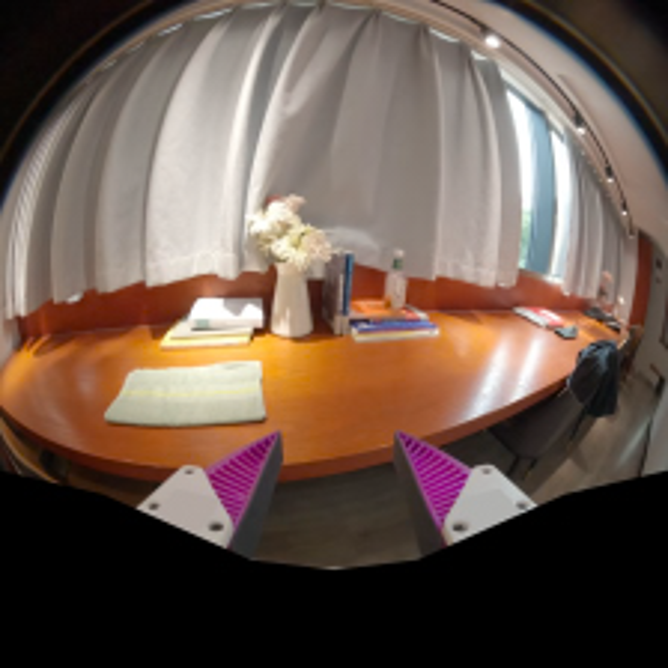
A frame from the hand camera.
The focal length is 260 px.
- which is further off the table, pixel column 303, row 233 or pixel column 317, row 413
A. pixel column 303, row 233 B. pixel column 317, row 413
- A
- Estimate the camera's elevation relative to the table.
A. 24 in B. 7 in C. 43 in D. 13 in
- D
